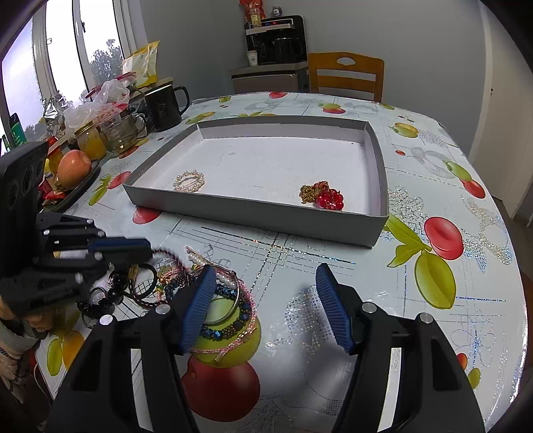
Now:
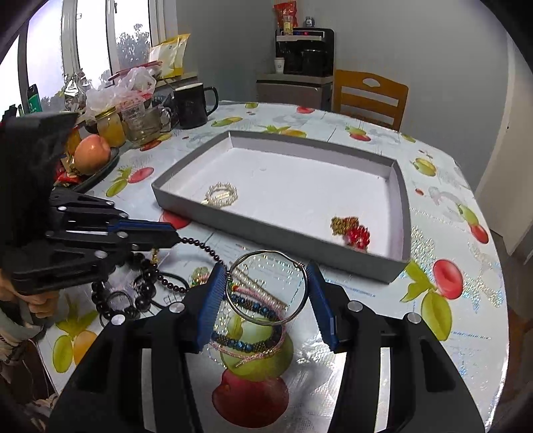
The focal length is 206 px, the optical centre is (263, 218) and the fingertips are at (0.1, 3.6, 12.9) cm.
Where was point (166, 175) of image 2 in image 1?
[137, 172]
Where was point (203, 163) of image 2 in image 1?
[174, 157]
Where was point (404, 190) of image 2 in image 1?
[378, 148]
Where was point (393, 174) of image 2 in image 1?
[367, 136]
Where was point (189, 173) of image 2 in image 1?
[160, 168]
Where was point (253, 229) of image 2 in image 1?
[220, 209]
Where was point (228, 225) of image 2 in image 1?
[196, 210]
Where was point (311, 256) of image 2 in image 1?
[280, 228]
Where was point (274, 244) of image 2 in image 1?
[241, 220]
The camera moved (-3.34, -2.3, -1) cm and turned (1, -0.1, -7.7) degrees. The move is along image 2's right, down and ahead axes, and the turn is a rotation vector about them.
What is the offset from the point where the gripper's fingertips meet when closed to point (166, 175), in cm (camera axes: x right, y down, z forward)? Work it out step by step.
Match in image 1: (137, 172)
Lens distortion: too large to triangulate
Depth: about 25.5 cm
Right of the camera: about -13.4 cm
Down from the camera: about -6.0 cm
Offset = (right, down, depth) - fingertips = (-13.4, -6.0, 25.5) - (0.1, 3.6, 12.9) = (-13.5, -9.6, 12.6) cm
Would the fingertips close on that exact spot? no
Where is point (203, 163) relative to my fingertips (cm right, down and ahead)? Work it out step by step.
Match in image 1: (174, 157)
Lens distortion: too large to triangulate
Depth: about 31.6 cm
Right of the camera: about -9.8 cm
Down from the camera: about -9.0 cm
Offset = (right, down, depth) - fingertips = (-9.8, -9.0, 31.6) - (0.1, 3.6, 12.9) = (-9.9, -12.6, 18.7) cm
Would the fingertips close on that exact spot? no
